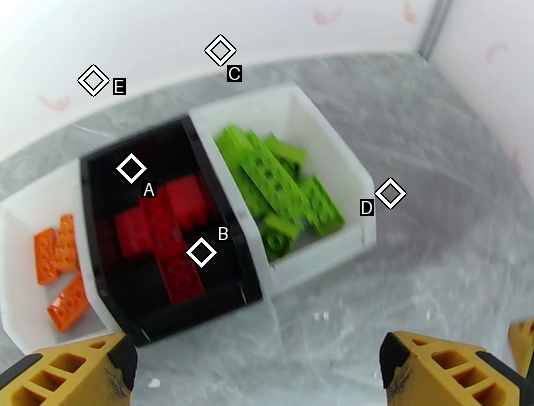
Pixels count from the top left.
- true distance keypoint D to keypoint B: 23 centimetres
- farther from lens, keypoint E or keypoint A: keypoint E
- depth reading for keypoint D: 32 centimetres
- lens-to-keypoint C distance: 41 centimetres
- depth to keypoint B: 27 centimetres
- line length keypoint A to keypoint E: 22 centimetres
